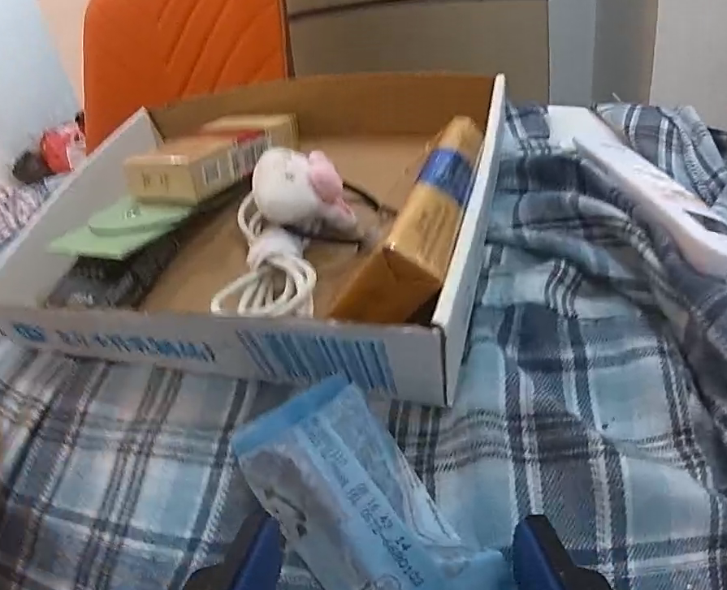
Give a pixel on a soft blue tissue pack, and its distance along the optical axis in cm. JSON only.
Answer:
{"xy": [374, 543], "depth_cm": 9.6}

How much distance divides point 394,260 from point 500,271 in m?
0.07

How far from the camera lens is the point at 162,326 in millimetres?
162

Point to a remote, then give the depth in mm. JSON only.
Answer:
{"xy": [662, 202], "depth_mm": 173}

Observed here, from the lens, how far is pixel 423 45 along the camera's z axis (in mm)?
882

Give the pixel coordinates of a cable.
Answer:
(272, 283)

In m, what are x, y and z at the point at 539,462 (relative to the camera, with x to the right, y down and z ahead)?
(0.052, 0.047, 0.133)

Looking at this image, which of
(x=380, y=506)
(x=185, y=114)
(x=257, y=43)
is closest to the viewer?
(x=380, y=506)

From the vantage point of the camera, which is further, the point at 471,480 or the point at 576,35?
the point at 576,35

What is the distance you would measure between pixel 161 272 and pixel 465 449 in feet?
0.58

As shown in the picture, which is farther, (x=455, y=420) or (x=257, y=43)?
(x=257, y=43)

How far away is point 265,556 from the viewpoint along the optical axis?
0.09 m

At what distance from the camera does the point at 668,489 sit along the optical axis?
115 mm

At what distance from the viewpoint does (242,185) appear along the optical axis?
271 mm

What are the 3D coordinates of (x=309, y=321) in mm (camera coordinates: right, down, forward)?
(-15, 7, 140)

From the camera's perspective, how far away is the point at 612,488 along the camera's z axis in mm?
120

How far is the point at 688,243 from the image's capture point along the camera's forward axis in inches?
5.91

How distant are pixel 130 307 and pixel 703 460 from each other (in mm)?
239

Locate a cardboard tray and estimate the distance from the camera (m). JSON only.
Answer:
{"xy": [313, 356], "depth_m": 0.149}

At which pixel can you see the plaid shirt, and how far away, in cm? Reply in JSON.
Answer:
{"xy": [678, 462], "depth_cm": 12.4}

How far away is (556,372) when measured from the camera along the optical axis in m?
0.16

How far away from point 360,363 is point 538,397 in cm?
5.6
